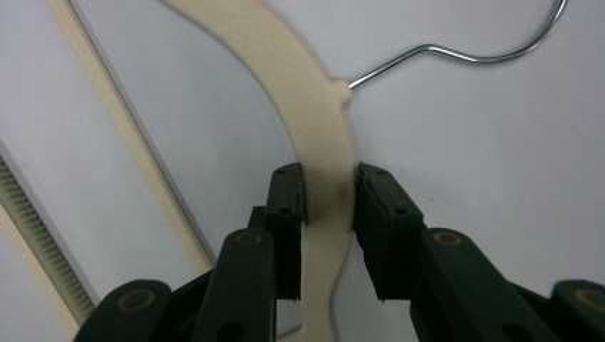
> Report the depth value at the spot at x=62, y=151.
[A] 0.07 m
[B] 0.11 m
B
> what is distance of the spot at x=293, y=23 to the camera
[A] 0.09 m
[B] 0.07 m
A
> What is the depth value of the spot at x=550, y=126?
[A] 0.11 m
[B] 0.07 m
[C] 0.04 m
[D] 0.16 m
A
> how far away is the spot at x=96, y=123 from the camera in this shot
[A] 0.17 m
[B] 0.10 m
B
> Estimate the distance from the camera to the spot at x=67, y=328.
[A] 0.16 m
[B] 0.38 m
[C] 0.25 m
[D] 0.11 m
D
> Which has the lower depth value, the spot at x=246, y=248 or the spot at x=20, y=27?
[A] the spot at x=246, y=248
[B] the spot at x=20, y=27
A
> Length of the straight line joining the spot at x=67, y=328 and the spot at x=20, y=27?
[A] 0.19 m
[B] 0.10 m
B
